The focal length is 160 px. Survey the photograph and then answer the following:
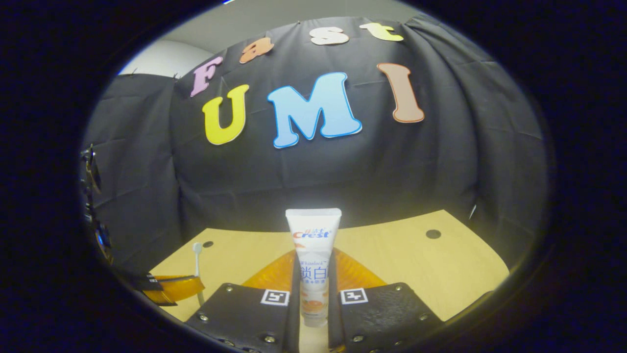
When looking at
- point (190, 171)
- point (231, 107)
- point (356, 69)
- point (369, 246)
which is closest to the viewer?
point (369, 246)

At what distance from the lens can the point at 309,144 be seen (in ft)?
1.840

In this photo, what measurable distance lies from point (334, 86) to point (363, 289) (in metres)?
0.640

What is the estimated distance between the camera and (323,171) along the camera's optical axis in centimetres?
57.0

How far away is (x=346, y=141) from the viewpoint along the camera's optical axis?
1.738 feet

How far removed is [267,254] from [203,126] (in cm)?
77.3

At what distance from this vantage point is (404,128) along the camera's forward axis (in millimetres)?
471

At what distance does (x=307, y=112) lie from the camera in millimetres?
537

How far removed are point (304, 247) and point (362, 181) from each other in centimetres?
47.6

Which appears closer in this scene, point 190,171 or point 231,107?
point 231,107

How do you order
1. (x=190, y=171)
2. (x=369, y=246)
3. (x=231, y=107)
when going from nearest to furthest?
(x=369, y=246) → (x=231, y=107) → (x=190, y=171)

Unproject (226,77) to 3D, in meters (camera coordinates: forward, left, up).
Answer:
(0.577, 0.493, 0.653)

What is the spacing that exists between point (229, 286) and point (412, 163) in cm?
61.5

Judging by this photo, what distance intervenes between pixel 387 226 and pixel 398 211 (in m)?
0.117

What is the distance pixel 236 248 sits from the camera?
45.4cm

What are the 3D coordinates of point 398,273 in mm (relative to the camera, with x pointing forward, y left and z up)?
(261, -191, -239)

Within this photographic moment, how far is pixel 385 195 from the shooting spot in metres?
0.541

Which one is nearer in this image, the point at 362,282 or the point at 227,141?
the point at 362,282

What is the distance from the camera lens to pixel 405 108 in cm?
44.5

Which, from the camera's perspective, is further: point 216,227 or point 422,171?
point 216,227

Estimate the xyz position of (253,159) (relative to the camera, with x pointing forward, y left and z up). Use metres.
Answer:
(0.620, 0.257, 0.106)

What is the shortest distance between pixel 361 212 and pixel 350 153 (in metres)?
0.254

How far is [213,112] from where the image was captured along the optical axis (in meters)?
0.612
